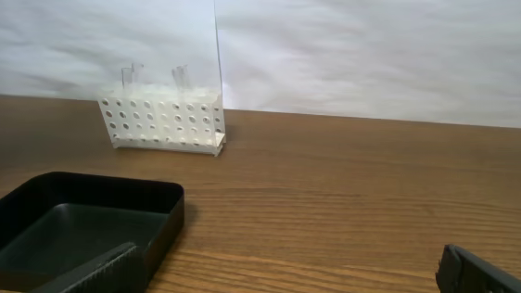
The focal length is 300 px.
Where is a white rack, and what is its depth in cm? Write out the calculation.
Pixel: (160, 117)
Edge pixels: (99, 103), (223, 112)
Span in pixels = sqrt((223 - 99)^2 + (112 - 103)^2) = 124 px
True span ≈ 18.2 cm
Distance = focal length * true span / span in pixels = 300 * 18.2 / 124 = 44.0 cm
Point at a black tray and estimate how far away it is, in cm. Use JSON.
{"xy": [70, 214], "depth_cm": 35.7}
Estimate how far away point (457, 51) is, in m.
0.53
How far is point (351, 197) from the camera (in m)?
0.40
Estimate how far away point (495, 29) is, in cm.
50.8
